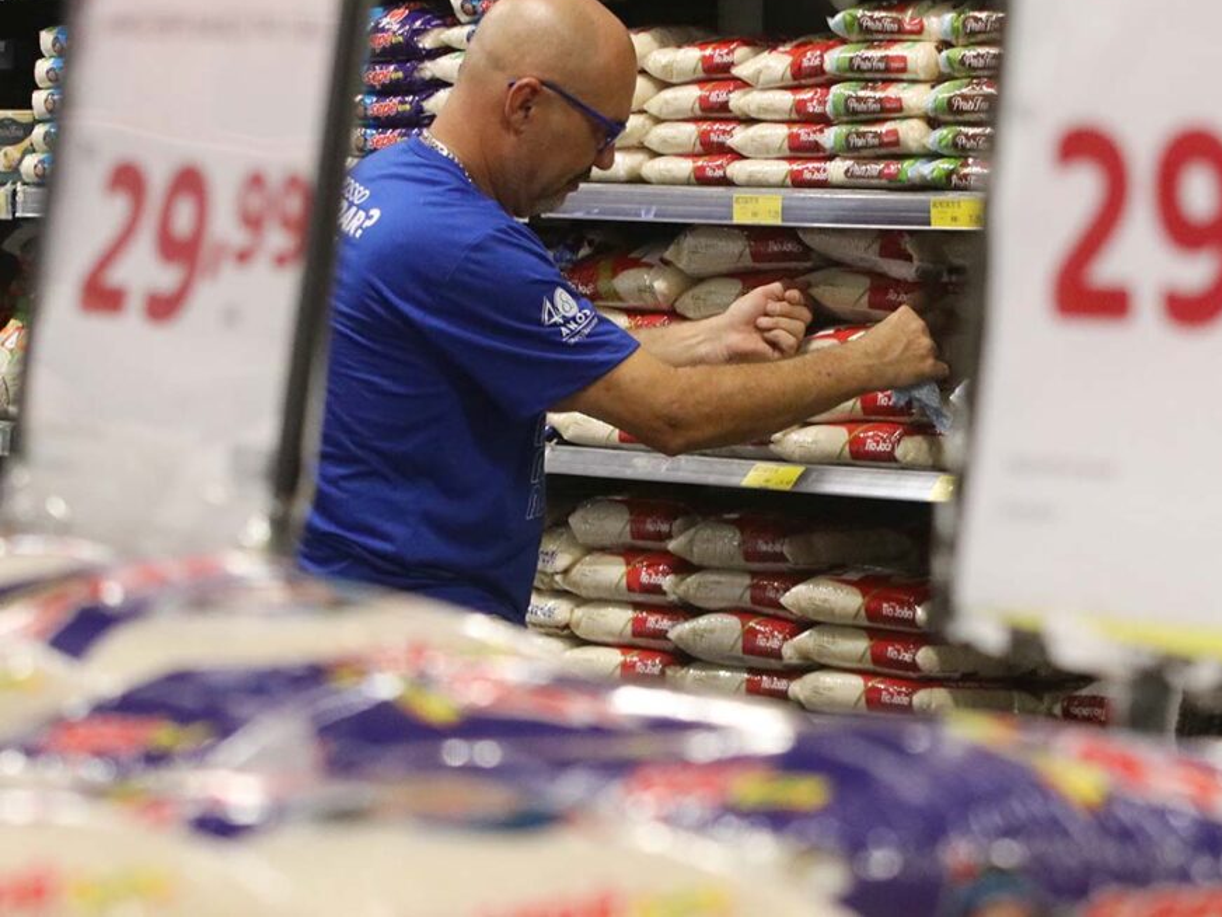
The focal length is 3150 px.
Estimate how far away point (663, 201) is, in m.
5.056
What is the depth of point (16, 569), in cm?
251.5
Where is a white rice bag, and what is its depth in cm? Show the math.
Position in the image: (894, 654)
Edges: (791, 641), (1020, 670)
Size in pixels = √((1020 - 791)² + (670 - 641)²) = 231 px
Actual size ≈ 36.7 cm
Distance = focal length · actual size / size in pixels = 3150 · 36.7 / 231 = 500.5 cm
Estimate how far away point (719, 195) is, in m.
5.014
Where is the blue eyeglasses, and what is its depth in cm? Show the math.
Position in the image: (586, 111)
Edges: (512, 79), (620, 135)
Size in pixels = √((620 - 512)² + (135 - 79)²) = 122 px
Actual size ≈ 16.7 cm
Distance = focal length · actual size / size in pixels = 3150 · 16.7 / 122 = 431.2 cm
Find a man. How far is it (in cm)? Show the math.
Position in the image: (524, 328)
Edges: (409, 586), (628, 35)
Size in pixels = √((628 - 409)² + (586 - 35)²) = 593 px
Actual size ≈ 76.1 cm
Distance = focal length · actual size / size in pixels = 3150 · 76.1 / 593 = 404.2 cm
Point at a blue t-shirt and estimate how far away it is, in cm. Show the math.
Position in the image: (442, 386)
Edges: (437, 598), (451, 161)
Size in pixels = √((451 - 437)² + (598 - 161)²) = 437 px
Actual size ≈ 55.4 cm
Distance = focal length · actual size / size in pixels = 3150 · 55.4 / 437 = 399.3 cm
